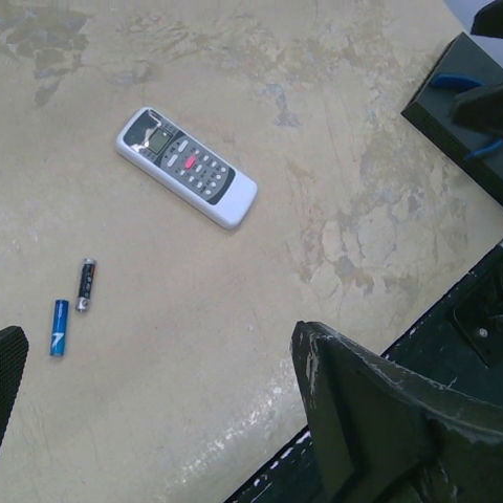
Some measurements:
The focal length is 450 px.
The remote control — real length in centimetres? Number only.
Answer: 13.2
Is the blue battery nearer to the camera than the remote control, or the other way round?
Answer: blue battery
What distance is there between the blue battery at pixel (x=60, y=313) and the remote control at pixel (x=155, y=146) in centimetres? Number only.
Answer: 16.8
